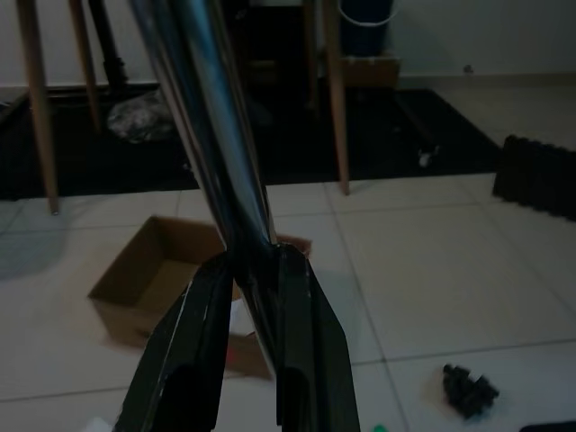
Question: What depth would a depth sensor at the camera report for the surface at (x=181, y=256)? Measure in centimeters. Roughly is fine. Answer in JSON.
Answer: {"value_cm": 101}

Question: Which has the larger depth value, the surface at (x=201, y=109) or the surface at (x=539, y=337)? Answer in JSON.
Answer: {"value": "surface at (x=539, y=337)"}

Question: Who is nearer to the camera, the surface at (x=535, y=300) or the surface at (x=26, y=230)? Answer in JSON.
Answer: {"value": "surface at (x=535, y=300)"}

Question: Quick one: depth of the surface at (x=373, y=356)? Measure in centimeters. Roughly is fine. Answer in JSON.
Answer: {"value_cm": 82}

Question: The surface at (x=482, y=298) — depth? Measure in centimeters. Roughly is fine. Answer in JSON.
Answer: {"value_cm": 94}

